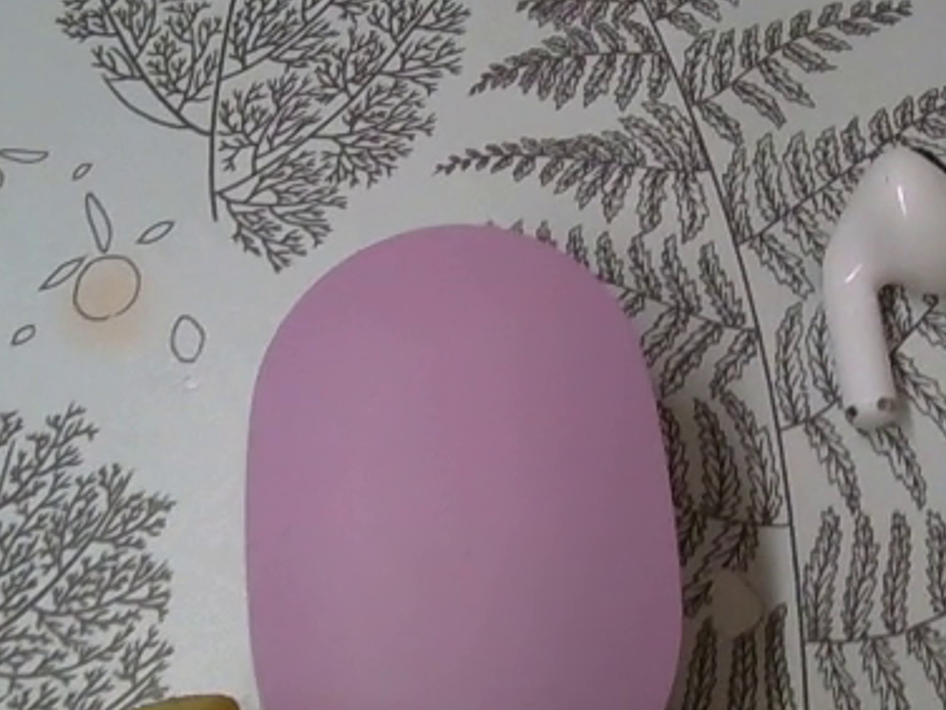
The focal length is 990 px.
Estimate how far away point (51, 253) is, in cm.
12.9
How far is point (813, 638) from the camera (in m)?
0.11
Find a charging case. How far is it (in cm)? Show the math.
Location: (464, 527)
Edge pixels: (246, 553), (676, 524)
Apparent span = √((676 − 246)² + (553 − 524)²) = 431 px
Physical span ≈ 4.2 cm
Depth = focal length × physical span ÷ apparent span = 990 × 4.2 ÷ 431 = 9.6 cm
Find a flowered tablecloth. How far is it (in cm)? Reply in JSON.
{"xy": [23, 391], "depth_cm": 12.3}
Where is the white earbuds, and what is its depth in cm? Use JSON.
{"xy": [904, 265], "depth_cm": 11.6}
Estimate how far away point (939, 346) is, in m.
0.12
